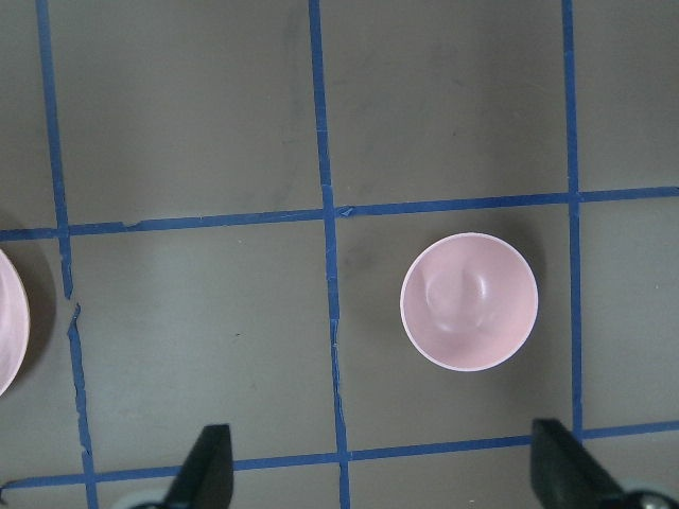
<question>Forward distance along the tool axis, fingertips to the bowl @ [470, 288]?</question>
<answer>Looks like 310 millimeters.</answer>
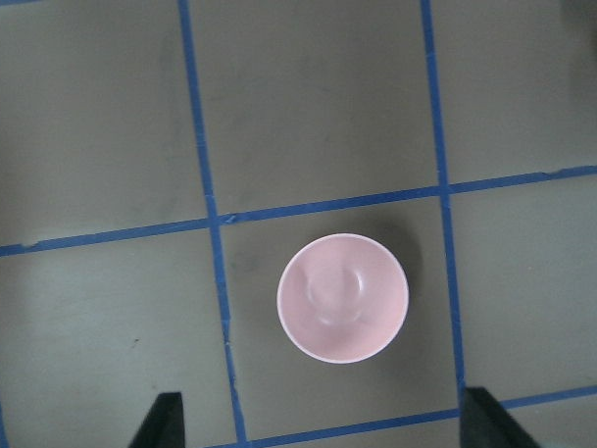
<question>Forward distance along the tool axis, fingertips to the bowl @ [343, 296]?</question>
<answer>Looks like 301 millimeters.</answer>
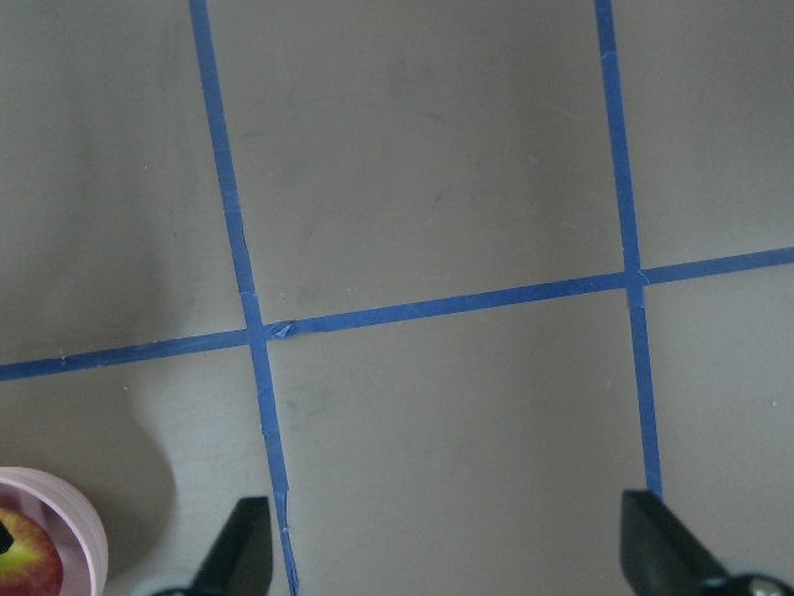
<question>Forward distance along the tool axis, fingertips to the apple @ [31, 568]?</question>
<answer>Looks like 138 millimeters.</answer>
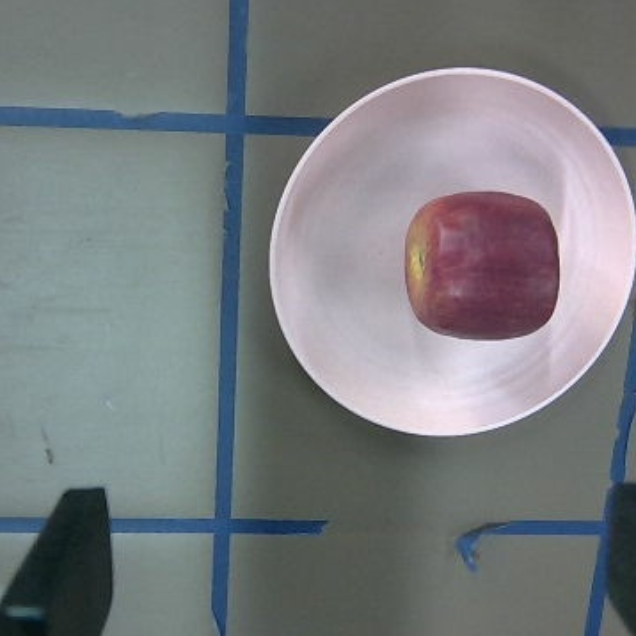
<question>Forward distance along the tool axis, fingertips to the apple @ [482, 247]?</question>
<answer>Looks like 238 millimeters.</answer>
